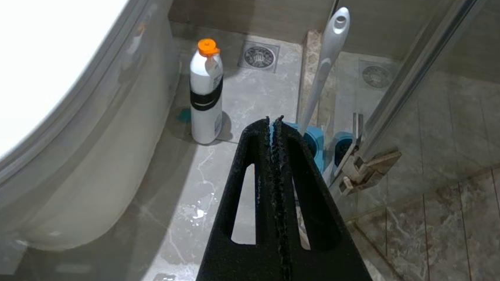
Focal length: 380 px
For my lab report, what is the width of the white bottle @ (207, 72) in inches? roughly 2.1 inches
Along the viewing direction, how far away is the white bottle @ (207, 72) in inches? roughly 23.9 inches
